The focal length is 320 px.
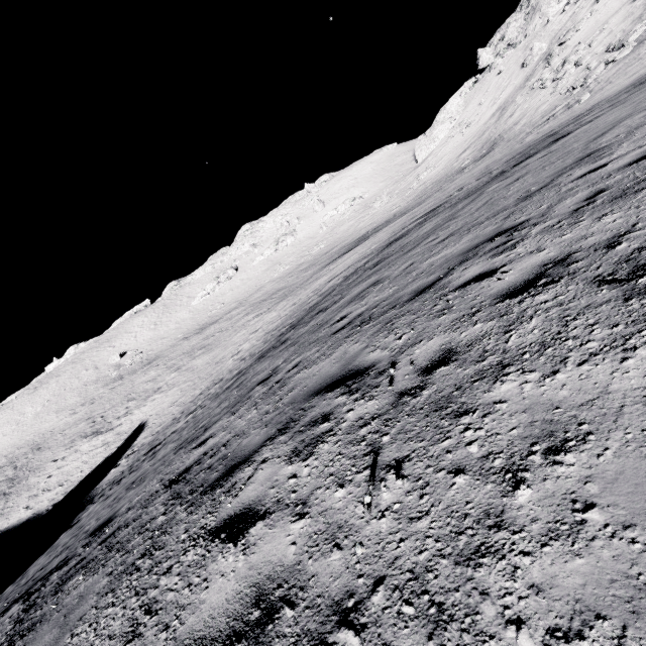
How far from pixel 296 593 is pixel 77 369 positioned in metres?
78.5

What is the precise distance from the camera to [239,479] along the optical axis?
347cm

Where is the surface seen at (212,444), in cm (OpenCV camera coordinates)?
(-201, 221, 586)

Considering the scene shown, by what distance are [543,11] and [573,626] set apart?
7033 cm

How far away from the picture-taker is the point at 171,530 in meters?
3.48

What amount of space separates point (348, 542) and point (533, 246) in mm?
4330

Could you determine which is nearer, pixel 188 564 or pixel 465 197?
pixel 188 564

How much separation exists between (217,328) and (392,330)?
45.1m

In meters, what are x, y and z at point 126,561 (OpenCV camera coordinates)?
(-2.17, 2.64, 3.57)

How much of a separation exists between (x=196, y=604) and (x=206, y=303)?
232ft

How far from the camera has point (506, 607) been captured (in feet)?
4.16

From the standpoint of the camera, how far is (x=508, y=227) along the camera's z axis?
19.4ft

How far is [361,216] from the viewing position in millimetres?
58750

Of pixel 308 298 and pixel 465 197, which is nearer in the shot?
pixel 465 197

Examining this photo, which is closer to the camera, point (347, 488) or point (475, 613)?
point (475, 613)

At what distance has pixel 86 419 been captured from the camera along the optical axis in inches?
1614

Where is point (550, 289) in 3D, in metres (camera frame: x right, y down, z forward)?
(2.19, -0.33, 3.11)

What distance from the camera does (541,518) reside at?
57.5 inches

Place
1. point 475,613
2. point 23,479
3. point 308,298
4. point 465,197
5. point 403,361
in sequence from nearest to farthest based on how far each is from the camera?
point 475,613
point 403,361
point 465,197
point 308,298
point 23,479

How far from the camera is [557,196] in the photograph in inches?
234

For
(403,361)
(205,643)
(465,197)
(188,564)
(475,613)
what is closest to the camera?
(475,613)

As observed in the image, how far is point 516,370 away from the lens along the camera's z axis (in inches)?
93.7

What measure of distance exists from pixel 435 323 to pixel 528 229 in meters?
2.71
